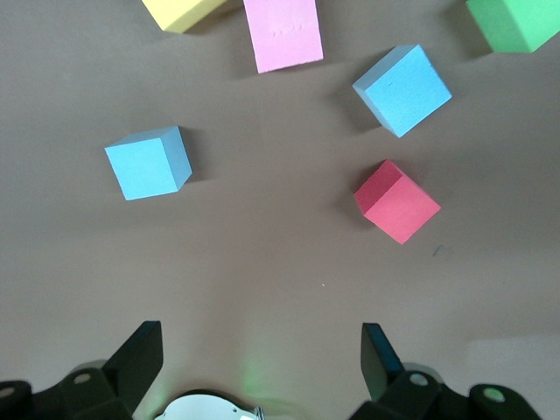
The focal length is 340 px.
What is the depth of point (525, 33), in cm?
29.5
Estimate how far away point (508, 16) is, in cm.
29.5
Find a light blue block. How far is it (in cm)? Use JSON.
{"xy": [147, 163], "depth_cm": 34.6}
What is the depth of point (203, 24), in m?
0.344
